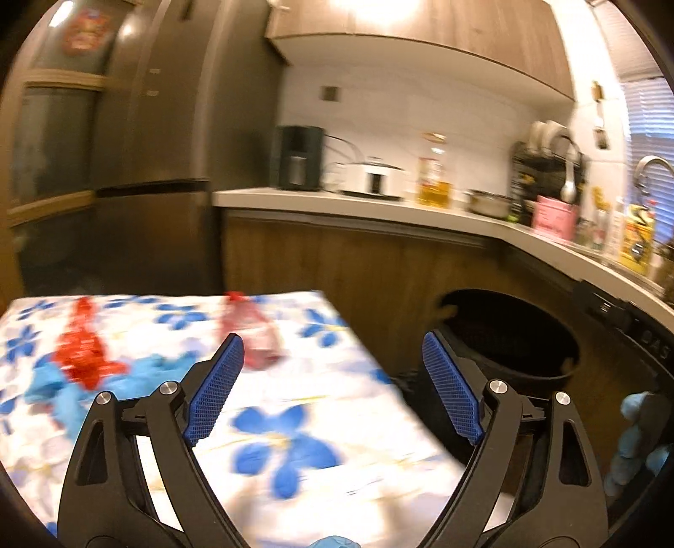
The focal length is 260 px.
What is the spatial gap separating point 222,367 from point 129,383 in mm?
160

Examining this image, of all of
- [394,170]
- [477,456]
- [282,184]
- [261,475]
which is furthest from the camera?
[282,184]

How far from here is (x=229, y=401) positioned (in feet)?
0.677

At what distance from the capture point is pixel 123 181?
0.696 metres

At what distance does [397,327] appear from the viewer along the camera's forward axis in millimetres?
876

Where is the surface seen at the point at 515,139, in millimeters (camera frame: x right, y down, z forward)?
(1024, -729, 1045)

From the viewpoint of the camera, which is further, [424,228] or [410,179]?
[410,179]

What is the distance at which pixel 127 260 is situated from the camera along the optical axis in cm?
80.2

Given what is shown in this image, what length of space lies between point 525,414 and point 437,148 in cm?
114.8

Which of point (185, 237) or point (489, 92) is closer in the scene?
point (185, 237)

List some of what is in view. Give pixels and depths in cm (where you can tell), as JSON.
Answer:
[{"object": "red wrapper", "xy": [84, 350]}, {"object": "pinkish crumpled wrapper", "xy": [253, 333], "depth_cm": 27.6}, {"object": "black bin", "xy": [522, 337], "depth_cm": 32.2}, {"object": "wooden counter cabinets", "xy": [337, 261], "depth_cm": 82.7}]

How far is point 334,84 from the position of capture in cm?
110.9

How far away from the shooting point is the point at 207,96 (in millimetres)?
601

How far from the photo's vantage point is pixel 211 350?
278 mm

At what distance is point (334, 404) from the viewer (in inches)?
9.23

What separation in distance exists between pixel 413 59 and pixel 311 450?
55.34 inches

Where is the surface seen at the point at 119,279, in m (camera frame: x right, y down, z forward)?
(-0.952, 0.049, 0.845)

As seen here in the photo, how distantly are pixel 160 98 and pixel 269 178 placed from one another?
0.723 meters
